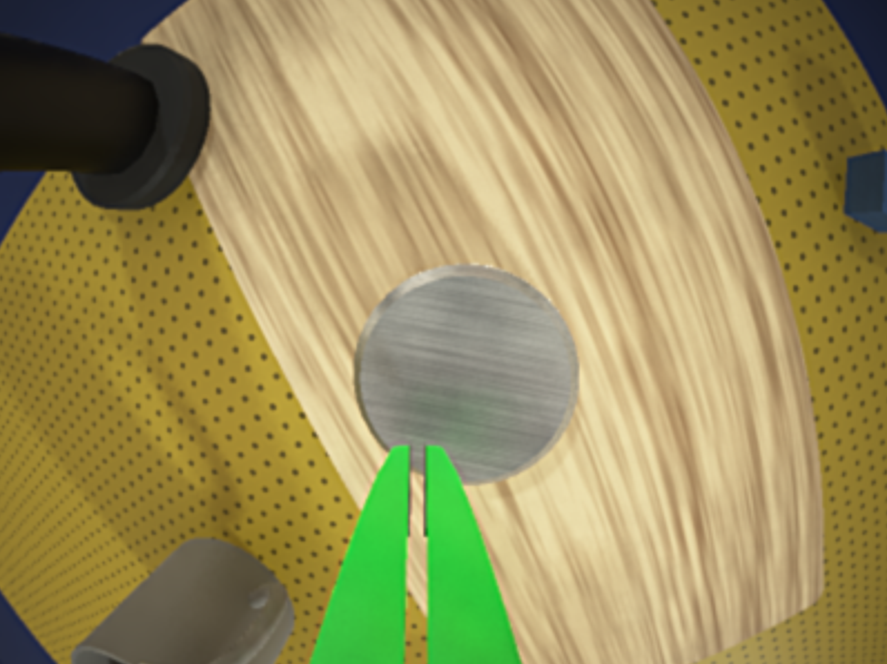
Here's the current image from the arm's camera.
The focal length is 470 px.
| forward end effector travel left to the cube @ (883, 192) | 1.1 inches. |
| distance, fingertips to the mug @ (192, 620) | 5.7 inches. |
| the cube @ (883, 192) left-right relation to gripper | Right. |
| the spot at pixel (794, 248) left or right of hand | Right. |
